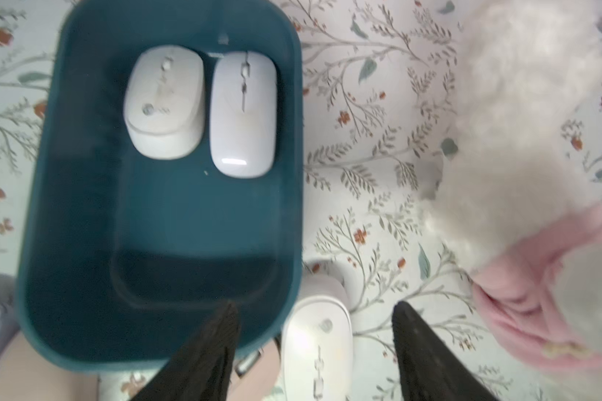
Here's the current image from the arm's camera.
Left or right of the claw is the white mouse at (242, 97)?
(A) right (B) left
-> (B) left
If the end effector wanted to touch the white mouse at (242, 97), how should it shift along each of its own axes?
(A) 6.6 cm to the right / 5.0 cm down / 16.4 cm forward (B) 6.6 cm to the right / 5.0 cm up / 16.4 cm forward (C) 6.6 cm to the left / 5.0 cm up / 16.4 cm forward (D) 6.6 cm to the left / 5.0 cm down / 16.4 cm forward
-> (C) 6.6 cm to the left / 5.0 cm up / 16.4 cm forward
